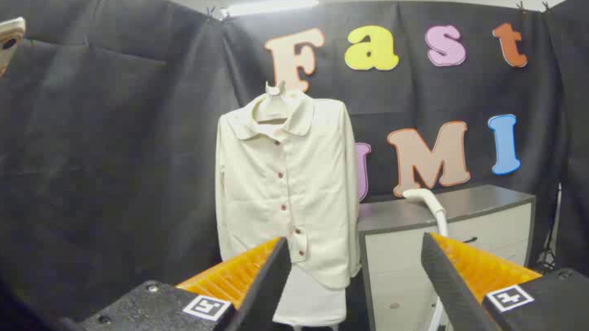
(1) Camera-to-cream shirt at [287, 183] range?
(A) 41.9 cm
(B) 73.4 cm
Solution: B
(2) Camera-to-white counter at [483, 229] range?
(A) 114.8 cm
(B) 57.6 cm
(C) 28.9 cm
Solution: B
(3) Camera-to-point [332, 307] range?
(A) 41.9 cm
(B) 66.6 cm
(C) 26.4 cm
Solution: B
